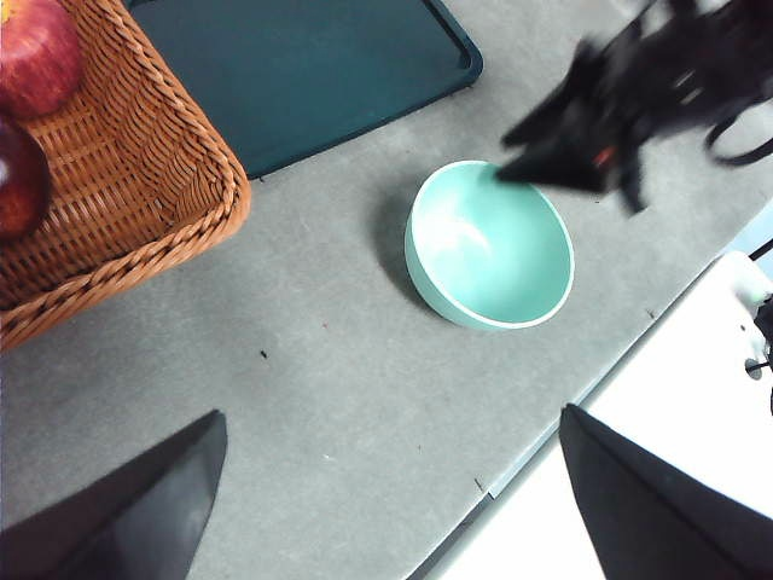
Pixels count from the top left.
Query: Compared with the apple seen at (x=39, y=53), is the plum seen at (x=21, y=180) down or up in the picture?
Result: Down
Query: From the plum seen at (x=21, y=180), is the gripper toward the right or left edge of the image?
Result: Right
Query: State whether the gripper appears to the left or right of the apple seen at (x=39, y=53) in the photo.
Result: Right
